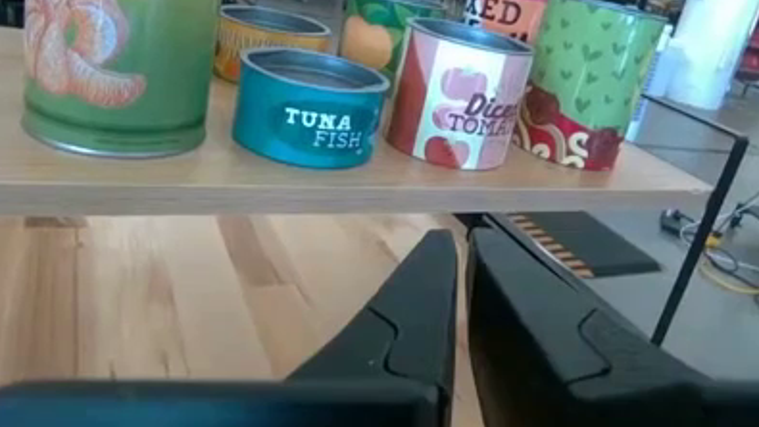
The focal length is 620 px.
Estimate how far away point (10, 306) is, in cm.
37.3
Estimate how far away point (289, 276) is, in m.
0.466
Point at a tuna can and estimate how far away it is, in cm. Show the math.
Position in the image: (312, 106)
Endpoints: (236, 98), (381, 119)
Size in pixels = sqrt((381 - 236)^2 + (119 - 98)^2) = 147 px
True size: about 6.5 cm
Depth = focal length * true size / size in pixels = 620 * 6.5 / 147 = 27.4 cm
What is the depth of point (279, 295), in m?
0.443
